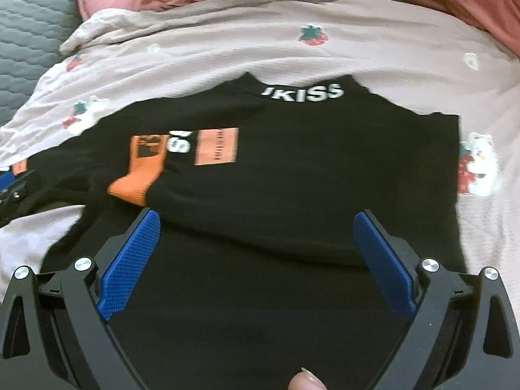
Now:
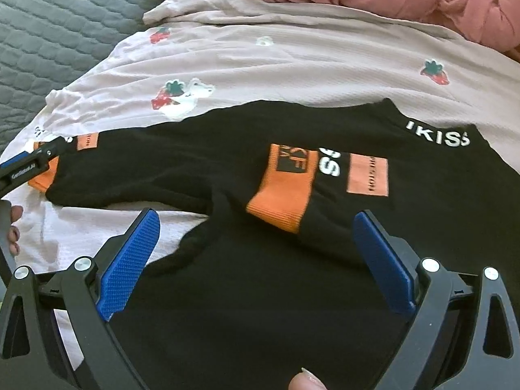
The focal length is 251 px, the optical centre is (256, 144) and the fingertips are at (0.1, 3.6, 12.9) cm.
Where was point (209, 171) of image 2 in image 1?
[92, 169]
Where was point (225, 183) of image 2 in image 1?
[101, 176]
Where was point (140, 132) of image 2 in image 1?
[53, 150]
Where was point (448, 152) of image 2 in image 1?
[313, 107]
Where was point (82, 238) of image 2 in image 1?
[18, 243]
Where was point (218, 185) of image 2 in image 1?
[96, 179]
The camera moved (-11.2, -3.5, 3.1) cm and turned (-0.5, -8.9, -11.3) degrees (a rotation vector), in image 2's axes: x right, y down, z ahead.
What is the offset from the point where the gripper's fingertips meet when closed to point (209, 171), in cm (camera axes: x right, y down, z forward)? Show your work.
In image 1: (92, 169)
Lens distortion: too large to triangulate
Depth by eye ≈ 24.7 cm
Right of the camera ≈ -4.8 cm
Down from the camera ≈ 2.8 cm
Offset = (right, down, depth) − fingertips = (-4.8, 2.8, 24.7) − (0.1, 3.6, 12.9) = (-4.9, -0.8, 11.8) cm
Between the fingers? no
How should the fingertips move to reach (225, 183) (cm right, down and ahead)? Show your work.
In image 1: (101, 176)
Lens distortion: too large to triangulate
Depth by eye ≈ 23.5 cm
Right of the camera = (x − centre x) × depth ÷ focal length = (225 − 256) × 23.5 ÷ 251 = -2.9 cm
Down from the camera = (y − centre y) × depth ÷ focal length = (183 − 144) × 23.5 ÷ 251 = 3.7 cm
Offset = (right, down, depth) − fingertips = (-2.9, 3.7, 23.5) − (0.1, 3.6, 12.9) = (-3.0, 0.1, 10.6) cm
Between the fingers? no
